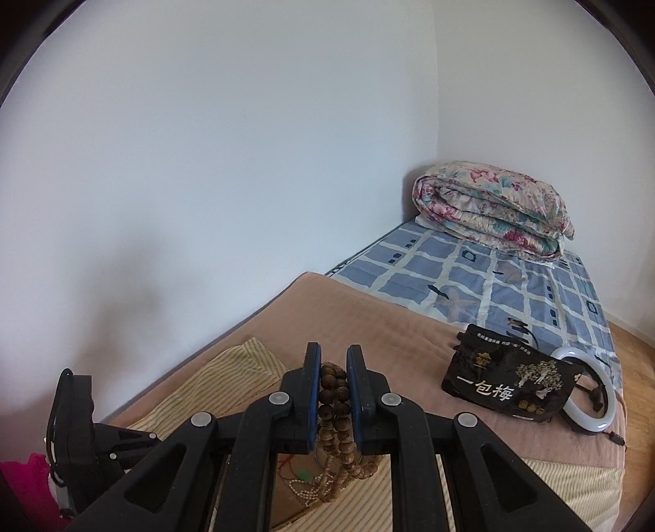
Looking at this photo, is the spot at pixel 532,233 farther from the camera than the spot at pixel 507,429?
Yes.
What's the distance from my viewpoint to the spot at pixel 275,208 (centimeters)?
~52.3 cm.
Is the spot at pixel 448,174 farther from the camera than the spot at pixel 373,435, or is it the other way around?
The spot at pixel 448,174.
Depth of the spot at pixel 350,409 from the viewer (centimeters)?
~9.8 cm.
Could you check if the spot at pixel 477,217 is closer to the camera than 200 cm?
Yes.
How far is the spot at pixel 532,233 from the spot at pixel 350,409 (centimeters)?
~108.6 cm.
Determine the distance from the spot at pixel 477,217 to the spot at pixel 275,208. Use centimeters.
~82.2 cm.
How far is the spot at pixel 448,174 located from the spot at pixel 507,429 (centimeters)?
~91.5 cm.
